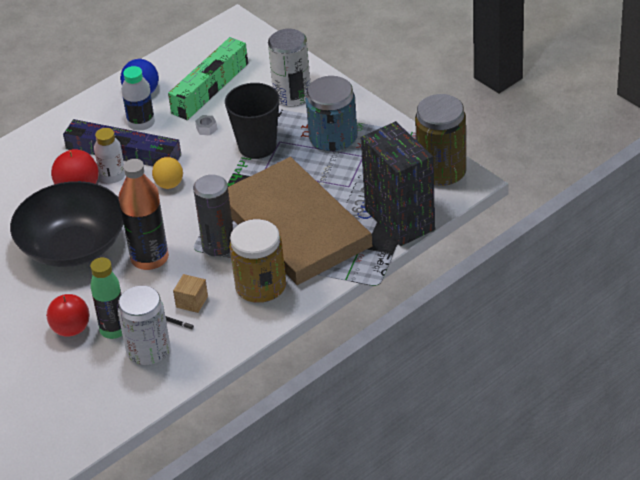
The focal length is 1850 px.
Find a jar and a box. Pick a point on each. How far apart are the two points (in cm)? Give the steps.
Jar: at (143, 325), depth ≈ 267.7 cm
Box: at (208, 78), depth ≈ 315.0 cm
Difference across the image ≈ 40.5 cm
Depth difference = 315.0 - 267.7 = 47.3 cm
Straight-line distance = √(difference across the image² + depth difference²) = √(40.5² + 47.3²) = 62.3 cm
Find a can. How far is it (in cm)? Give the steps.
Position in the image: (213, 214)
Edge pixels: (197, 218), (230, 213)
Size in pixels = √((230 - 197)² + (218 - 213)²) = 33 px
Actual size ≈ 5.2 cm
Depth = focal length × actual size / size in pixels = 1850 × 5.2 / 33 = 291.5 cm
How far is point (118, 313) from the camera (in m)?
2.698
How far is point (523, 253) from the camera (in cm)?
236.2
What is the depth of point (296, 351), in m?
3.803
